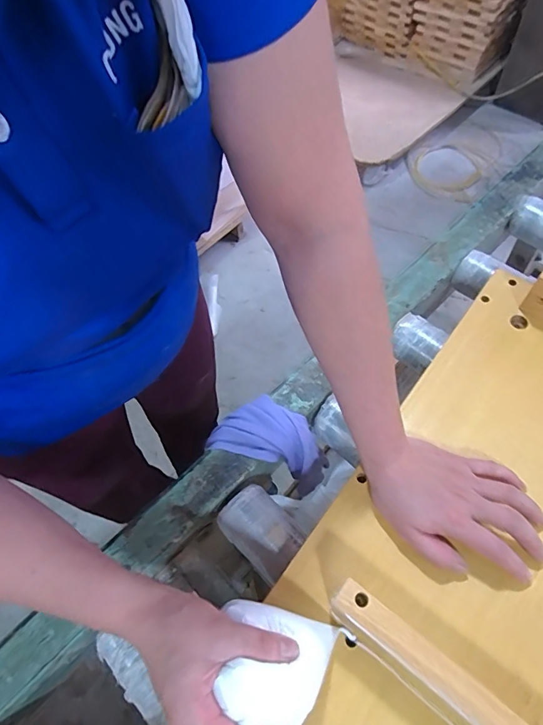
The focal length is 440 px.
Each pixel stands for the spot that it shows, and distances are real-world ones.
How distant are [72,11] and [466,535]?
0.414 metres

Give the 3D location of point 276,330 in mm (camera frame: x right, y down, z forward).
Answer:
(15, -104, 1441)

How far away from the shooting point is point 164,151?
0.214 m

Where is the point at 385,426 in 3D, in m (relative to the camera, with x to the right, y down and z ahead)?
(0.097, 0.055, 0.373)

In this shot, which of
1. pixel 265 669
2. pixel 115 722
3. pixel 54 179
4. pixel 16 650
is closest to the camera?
pixel 54 179

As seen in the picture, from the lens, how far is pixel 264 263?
5.154 feet

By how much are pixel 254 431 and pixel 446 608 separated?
0.784 ft

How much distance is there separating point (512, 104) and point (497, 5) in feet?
1.484

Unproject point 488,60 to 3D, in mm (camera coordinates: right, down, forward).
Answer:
(847, -1176, 1705)

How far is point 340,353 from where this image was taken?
13.13 inches

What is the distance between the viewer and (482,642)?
35.2cm

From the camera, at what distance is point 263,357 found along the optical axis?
1383mm

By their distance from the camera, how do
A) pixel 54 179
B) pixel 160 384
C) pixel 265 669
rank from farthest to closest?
pixel 160 384 > pixel 265 669 > pixel 54 179

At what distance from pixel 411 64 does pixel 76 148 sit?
6.916 ft

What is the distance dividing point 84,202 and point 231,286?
4.394 feet

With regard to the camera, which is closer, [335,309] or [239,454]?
[335,309]

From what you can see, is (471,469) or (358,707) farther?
(471,469)

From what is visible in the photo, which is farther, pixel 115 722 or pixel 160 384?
pixel 115 722

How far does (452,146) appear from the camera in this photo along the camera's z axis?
5.775 ft

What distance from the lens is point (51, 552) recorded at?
32.2 centimetres

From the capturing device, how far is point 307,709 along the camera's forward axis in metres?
0.295

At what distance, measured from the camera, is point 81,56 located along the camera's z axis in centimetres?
17.3

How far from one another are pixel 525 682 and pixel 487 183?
1.763 m
